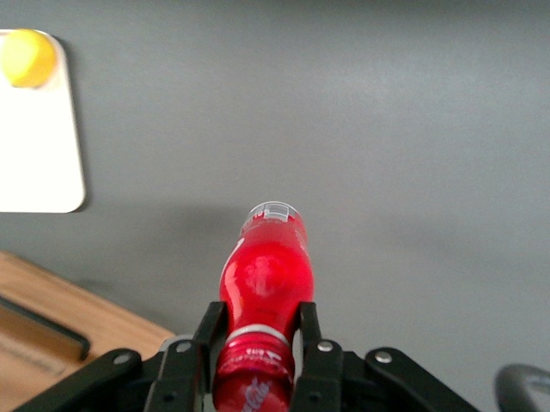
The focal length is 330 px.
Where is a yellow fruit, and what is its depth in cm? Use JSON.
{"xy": [29, 59], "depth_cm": 44.2}
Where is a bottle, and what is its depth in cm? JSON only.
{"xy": [266, 279], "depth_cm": 14.7}
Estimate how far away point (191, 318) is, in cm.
58.0
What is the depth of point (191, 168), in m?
0.518
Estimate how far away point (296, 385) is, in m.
0.082
